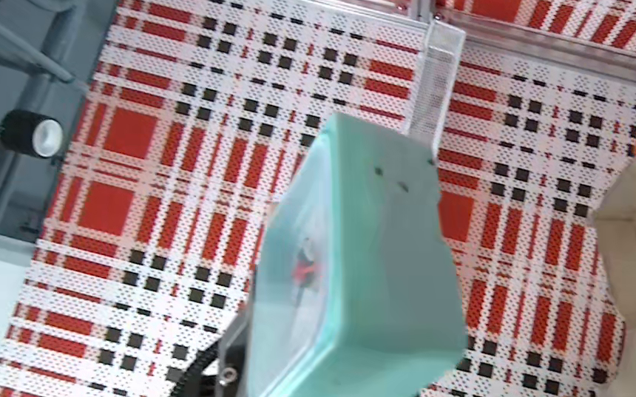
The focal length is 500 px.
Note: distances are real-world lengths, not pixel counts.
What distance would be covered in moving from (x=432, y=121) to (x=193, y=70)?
406mm

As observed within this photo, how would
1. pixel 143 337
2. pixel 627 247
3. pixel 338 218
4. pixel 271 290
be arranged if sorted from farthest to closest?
pixel 143 337, pixel 627 247, pixel 271 290, pixel 338 218

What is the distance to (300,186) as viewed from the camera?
0.14 m

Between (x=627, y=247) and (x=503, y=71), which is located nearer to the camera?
(x=627, y=247)

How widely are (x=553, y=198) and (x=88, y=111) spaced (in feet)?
2.51

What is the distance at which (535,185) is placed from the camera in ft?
2.44

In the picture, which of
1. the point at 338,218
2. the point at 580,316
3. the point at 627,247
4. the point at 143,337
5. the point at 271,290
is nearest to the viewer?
the point at 338,218

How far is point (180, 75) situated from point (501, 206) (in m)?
0.56

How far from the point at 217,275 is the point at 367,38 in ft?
1.42

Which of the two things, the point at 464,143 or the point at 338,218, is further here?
the point at 464,143

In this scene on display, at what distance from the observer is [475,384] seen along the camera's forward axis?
704mm

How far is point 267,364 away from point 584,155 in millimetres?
762

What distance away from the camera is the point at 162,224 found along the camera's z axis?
0.85m

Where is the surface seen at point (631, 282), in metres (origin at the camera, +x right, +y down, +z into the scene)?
(0.218, 0.054, 0.310)

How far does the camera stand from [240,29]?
0.88 m

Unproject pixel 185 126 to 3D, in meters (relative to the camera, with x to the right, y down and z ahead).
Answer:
(-0.203, -0.108, 0.869)

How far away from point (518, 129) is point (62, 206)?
2.417 ft

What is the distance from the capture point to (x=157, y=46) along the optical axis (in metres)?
0.90

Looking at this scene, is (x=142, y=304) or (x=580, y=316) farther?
(x=142, y=304)

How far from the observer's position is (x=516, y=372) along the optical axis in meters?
0.69

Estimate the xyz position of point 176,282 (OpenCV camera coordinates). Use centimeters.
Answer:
(-20.9, 12.2, 82.3)

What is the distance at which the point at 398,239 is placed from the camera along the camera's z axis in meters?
0.11

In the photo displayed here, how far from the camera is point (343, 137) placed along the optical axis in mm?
125
